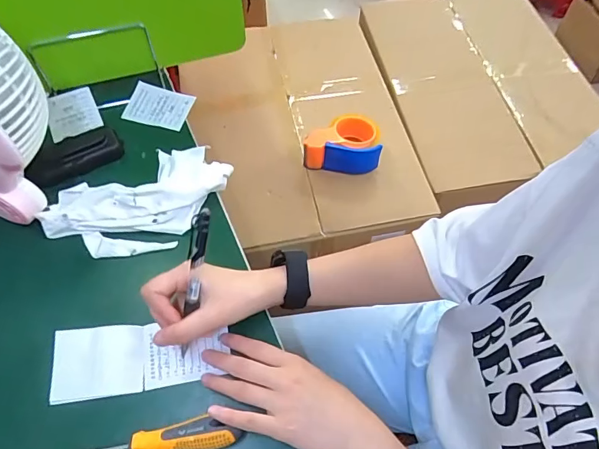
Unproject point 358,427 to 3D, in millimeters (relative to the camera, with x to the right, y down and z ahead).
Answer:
(53, 182, 364)

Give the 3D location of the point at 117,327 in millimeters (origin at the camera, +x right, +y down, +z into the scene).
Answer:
(-183, 104, 422)

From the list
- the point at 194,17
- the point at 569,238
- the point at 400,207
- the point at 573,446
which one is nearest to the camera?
the point at 573,446

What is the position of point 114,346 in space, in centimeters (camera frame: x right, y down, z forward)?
(-18.5, 12.2, 41.7)

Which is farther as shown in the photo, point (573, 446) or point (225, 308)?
point (225, 308)

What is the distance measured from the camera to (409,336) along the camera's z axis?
0.566 metres

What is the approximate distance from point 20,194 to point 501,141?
0.885 m

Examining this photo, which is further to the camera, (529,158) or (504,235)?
(529,158)

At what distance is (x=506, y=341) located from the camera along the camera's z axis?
1.181 feet

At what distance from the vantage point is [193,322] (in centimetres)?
38.3

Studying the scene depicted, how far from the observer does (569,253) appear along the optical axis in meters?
0.299

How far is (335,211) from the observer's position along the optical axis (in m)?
0.734

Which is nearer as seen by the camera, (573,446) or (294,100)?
(573,446)

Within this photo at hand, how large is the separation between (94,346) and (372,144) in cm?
53.0

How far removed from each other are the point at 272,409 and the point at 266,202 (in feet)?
1.442

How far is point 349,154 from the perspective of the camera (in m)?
0.740

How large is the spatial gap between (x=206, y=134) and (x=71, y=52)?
279mm

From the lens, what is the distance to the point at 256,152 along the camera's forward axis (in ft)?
2.672

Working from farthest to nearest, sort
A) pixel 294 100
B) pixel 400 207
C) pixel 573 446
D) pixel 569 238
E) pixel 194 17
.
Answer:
pixel 294 100 > pixel 400 207 > pixel 194 17 > pixel 569 238 > pixel 573 446

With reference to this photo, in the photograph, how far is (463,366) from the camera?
0.446 metres

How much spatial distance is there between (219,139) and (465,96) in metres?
0.533

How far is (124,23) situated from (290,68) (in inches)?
20.42

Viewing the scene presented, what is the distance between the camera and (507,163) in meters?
0.917
